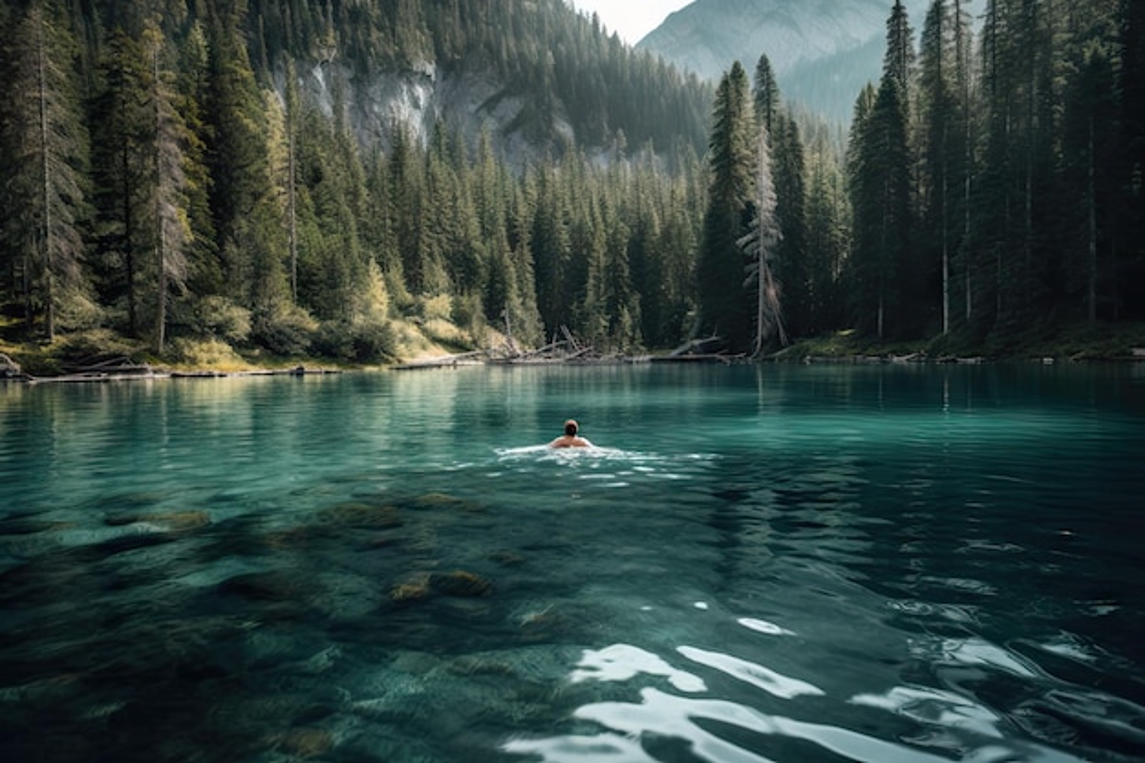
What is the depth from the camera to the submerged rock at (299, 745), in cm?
432.0
